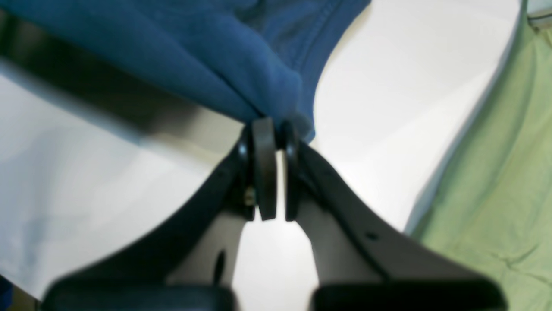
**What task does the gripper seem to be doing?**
Handling or folding fabric

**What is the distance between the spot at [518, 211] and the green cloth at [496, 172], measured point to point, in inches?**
about 2.0 inches

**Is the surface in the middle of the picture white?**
Yes, the surface there is white.

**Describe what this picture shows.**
A black two-fingered gripper is at the edge of a piece of dark blue fabric above a white surface, with a green cloth off to the right.

